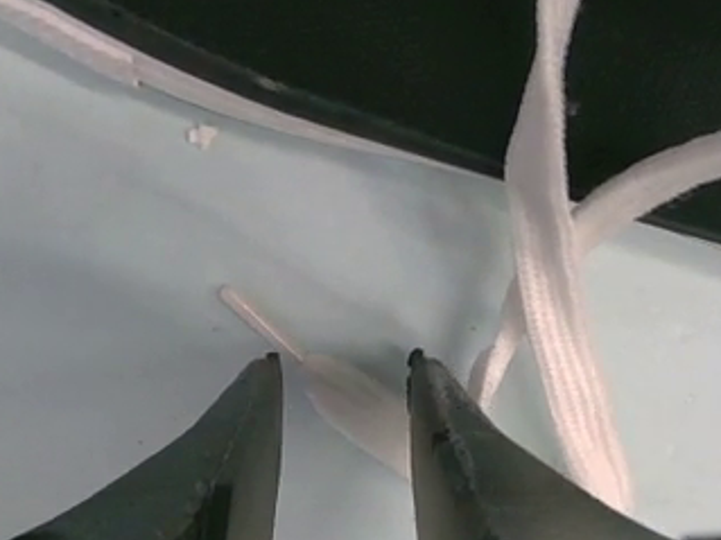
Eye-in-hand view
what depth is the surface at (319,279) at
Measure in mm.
153 millimetres
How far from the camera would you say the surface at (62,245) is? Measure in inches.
5.9 inches
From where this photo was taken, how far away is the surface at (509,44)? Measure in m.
0.110 metres
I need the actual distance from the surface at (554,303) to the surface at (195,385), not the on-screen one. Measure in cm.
6.7 centimetres
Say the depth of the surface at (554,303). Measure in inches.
5.0 inches
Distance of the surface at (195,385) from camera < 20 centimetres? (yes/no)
yes
